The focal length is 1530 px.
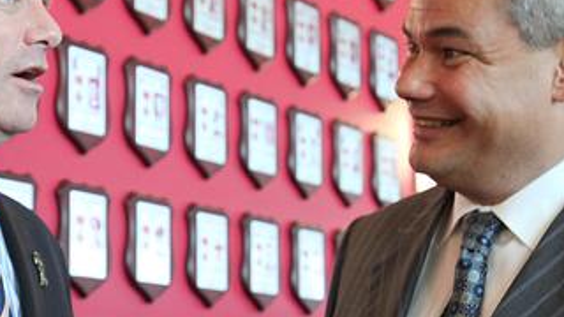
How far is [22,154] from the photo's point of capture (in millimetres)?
3212

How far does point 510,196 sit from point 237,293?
1856mm

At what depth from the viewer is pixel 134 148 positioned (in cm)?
352

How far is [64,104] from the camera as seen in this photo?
330 centimetres

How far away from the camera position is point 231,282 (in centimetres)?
382

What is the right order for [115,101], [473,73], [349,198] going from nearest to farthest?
[473,73], [115,101], [349,198]

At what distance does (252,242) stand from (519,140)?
1917mm

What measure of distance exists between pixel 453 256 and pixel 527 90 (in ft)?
0.85

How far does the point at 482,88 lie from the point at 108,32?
1647mm

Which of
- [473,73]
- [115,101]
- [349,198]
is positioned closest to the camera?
[473,73]

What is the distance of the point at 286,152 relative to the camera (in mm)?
4076

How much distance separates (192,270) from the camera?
12.0ft

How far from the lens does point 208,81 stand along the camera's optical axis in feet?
12.4

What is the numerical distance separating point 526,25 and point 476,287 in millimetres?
350

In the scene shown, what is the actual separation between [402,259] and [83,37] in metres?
1.47

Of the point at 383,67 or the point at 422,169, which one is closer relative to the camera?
the point at 422,169

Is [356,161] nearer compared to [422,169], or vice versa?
[422,169]

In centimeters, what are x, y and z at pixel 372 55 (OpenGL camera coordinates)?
(27, 30, -453)

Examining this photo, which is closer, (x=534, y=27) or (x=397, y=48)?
(x=534, y=27)

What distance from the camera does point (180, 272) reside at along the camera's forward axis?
3643mm

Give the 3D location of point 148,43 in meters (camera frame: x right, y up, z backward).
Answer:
(-0.31, 0.27, -3.61)

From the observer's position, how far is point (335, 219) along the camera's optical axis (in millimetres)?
4280

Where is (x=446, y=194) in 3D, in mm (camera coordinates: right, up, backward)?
(236, -52, -2197)
